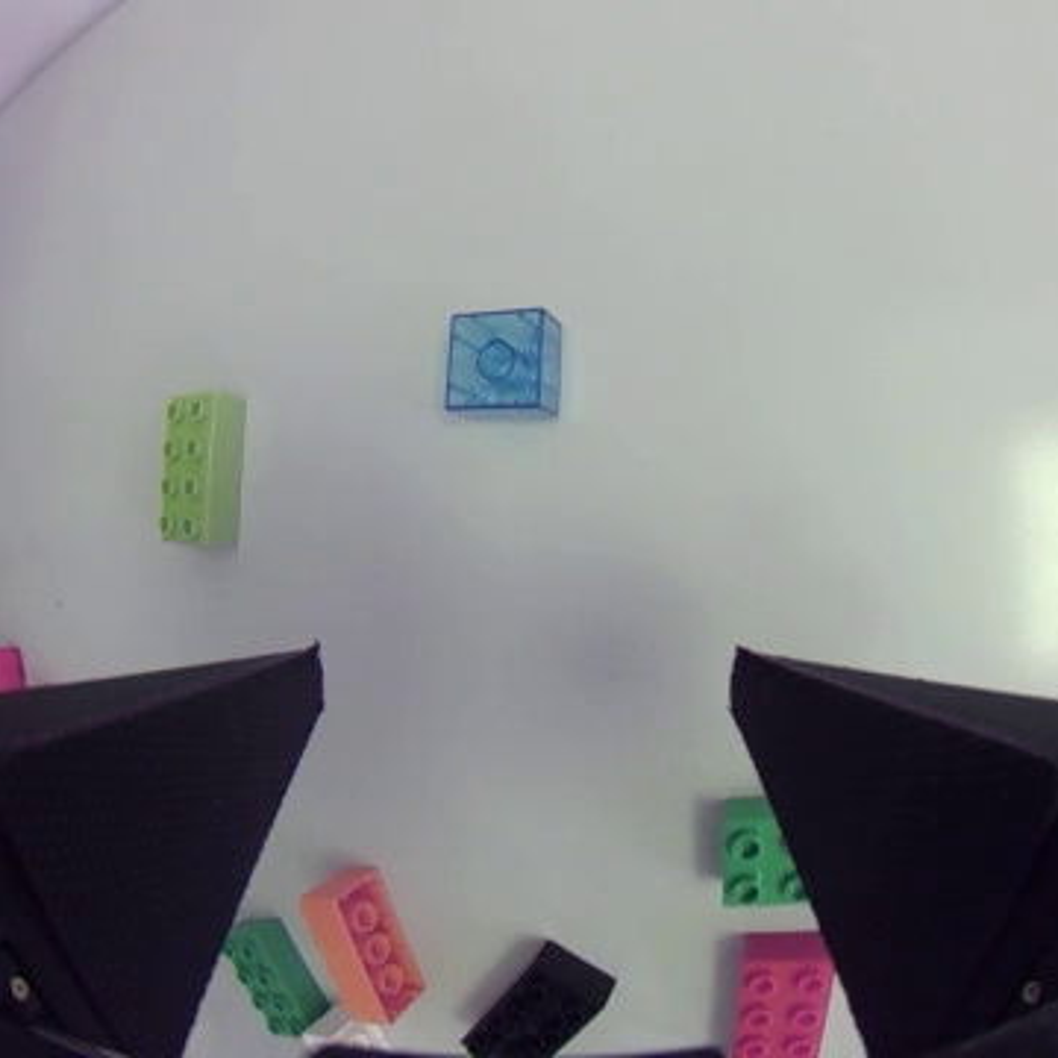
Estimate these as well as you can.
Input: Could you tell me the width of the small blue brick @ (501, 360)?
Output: 3.5 cm.
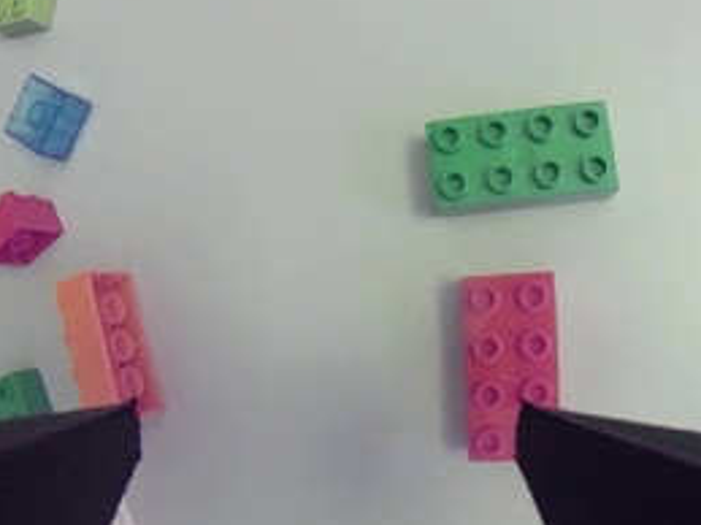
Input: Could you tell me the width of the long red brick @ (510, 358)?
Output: 3.2 cm.
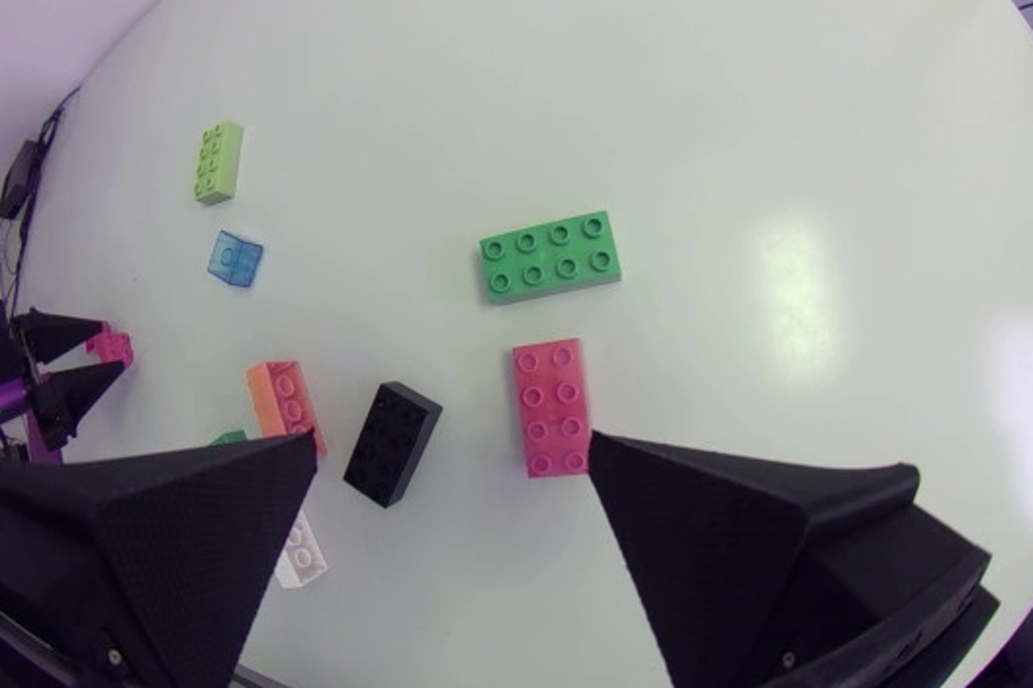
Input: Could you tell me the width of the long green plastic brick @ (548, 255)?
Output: 3.2 cm.
